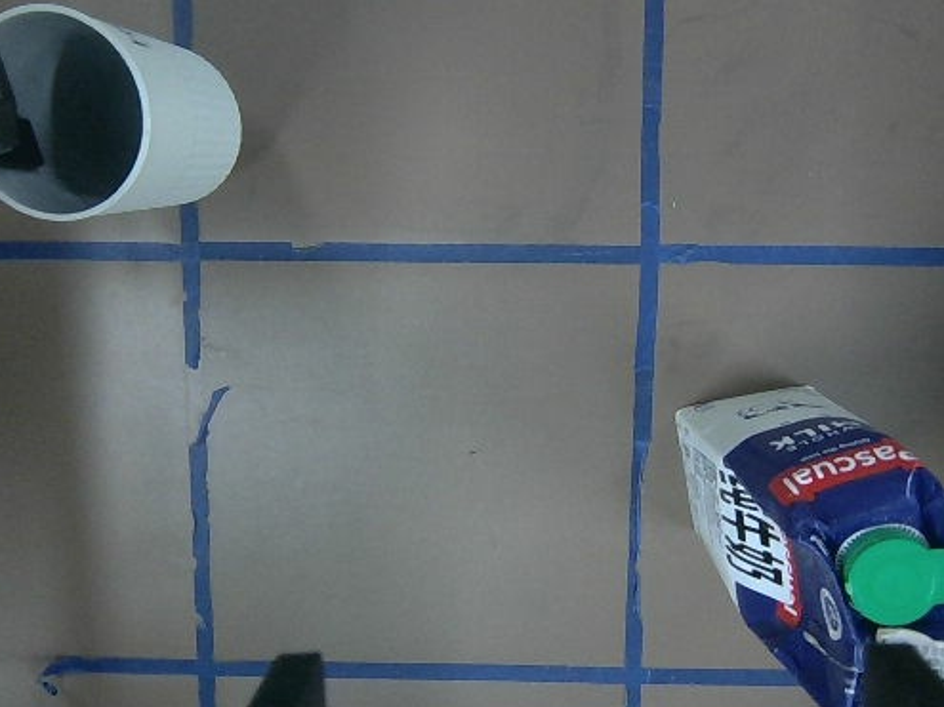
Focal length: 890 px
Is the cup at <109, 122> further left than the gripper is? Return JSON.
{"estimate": true}

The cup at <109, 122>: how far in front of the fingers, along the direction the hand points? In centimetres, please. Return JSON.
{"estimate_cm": 29.3}

